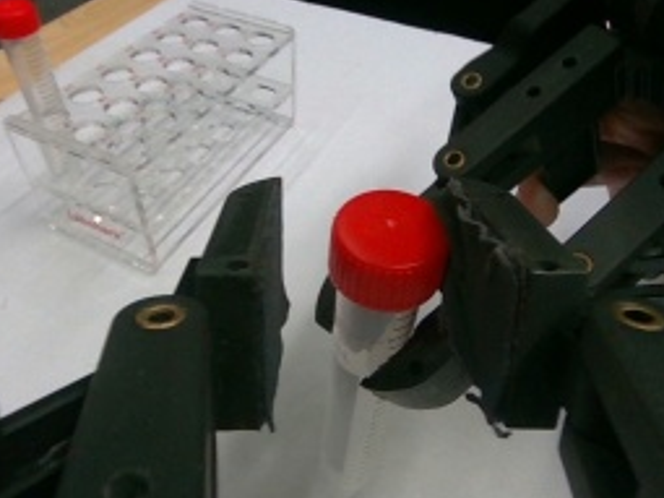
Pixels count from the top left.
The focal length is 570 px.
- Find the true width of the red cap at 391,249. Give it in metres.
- about 0.020 metres
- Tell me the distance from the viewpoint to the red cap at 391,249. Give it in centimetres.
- about 9.7 centimetres
